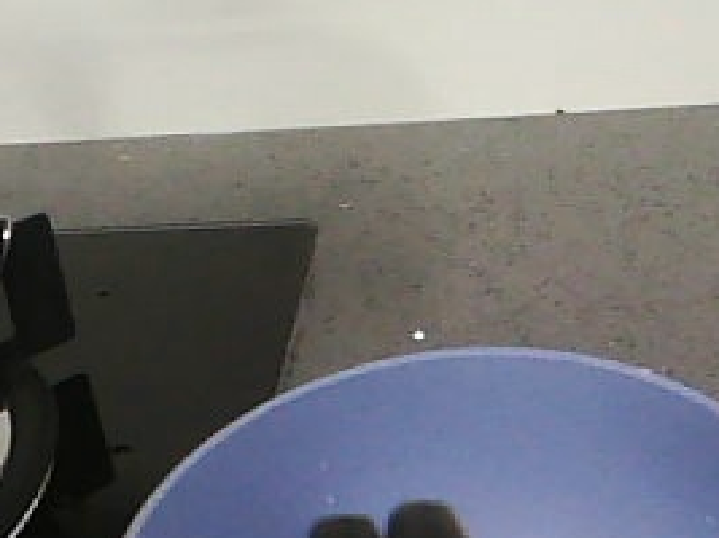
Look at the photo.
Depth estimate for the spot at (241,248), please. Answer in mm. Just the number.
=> 533
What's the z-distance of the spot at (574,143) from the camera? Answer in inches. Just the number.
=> 23.1
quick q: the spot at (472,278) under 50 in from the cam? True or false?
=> true
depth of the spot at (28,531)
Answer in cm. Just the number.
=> 39.9
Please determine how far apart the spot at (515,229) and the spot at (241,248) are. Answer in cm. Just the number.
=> 11.1
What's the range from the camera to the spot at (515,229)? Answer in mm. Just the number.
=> 529
